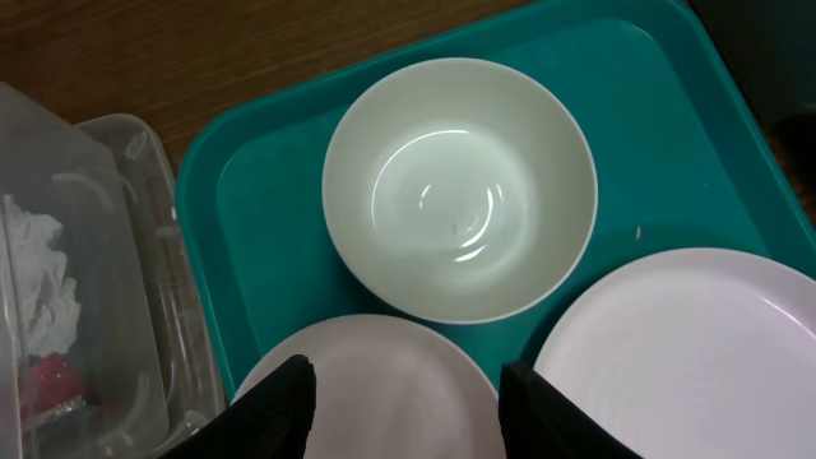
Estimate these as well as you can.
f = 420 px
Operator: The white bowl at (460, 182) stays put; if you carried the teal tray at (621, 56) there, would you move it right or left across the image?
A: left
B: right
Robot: A
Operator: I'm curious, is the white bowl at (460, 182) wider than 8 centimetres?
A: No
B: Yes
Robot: B
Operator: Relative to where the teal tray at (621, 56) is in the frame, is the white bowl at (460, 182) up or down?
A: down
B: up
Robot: A
